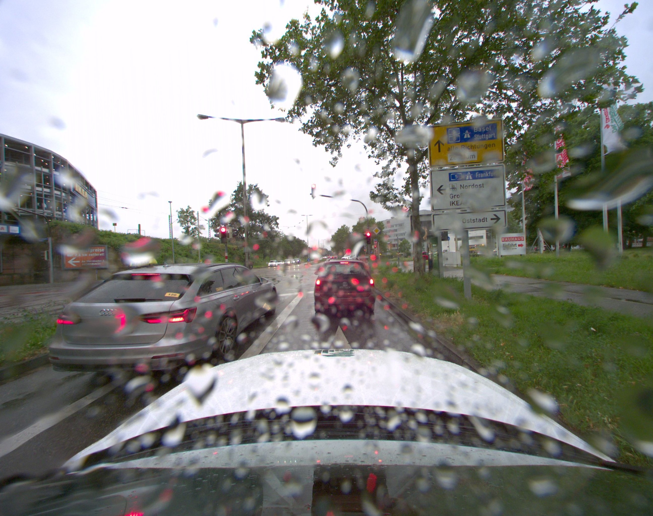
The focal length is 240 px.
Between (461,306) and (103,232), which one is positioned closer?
(461,306)

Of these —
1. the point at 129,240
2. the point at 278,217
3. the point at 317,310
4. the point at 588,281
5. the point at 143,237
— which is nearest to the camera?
the point at 317,310

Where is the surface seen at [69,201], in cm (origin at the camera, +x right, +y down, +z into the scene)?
(-6647, -1374, 6214)

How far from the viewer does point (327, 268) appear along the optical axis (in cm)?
635

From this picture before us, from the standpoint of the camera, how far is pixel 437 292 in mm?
7179

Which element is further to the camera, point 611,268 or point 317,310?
point 611,268

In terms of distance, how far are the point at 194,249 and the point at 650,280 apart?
57.1 metres

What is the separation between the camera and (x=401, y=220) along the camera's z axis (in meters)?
7.10

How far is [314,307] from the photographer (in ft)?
20.2

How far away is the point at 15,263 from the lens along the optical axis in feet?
86.8

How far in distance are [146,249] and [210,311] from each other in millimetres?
38658

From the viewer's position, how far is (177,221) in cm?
4662

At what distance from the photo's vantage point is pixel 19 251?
26.6 m

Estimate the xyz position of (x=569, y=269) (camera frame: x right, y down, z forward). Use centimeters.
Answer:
(1136, 60, 1162)

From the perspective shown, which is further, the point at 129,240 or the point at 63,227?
the point at 129,240

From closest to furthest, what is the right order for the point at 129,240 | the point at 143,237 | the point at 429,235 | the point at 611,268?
the point at 429,235 < the point at 611,268 < the point at 129,240 < the point at 143,237

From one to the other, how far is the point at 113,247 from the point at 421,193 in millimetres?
38372

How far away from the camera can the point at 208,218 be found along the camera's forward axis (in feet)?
210

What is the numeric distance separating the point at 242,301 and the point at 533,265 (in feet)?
52.6

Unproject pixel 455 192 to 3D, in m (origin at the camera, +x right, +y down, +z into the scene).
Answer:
(3.41, -1.74, 6.73)

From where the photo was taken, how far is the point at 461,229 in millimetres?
6722

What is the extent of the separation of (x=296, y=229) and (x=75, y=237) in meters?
31.8

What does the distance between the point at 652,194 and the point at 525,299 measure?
5.89m
